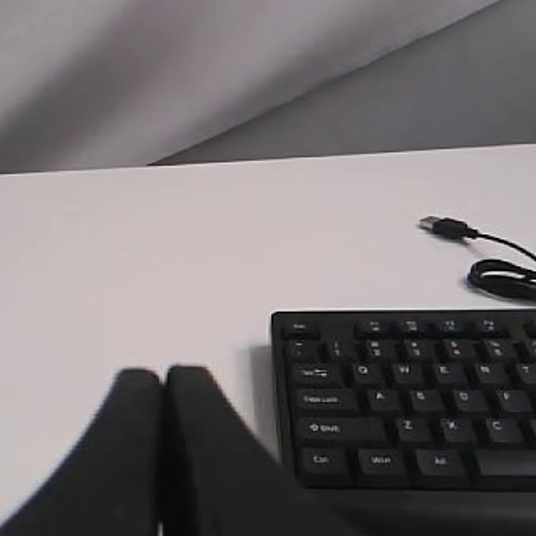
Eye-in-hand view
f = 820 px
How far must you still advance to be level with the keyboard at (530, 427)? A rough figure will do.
Along the gripper's pointing direction, the keyboard at (530, 427) lies ahead of the fingertips by 21 centimeters.
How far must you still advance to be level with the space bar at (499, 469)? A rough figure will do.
Along the gripper's pointing direction, the space bar at (499, 469) lies ahead of the fingertips by 19 centimeters.
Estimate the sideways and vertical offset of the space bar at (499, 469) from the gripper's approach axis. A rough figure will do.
To line the gripper up with the space bar at (499, 469) in its own frame, it should move 14 centimeters to the right and 14 centimeters down.
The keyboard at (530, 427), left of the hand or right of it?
The keyboard at (530, 427) is positioned to the gripper's right.
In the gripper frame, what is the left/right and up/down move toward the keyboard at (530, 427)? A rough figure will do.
Aligning the claw with the keyboard at (530, 427) in the end effector's frame takes 16 centimeters to the right and 13 centimeters down.
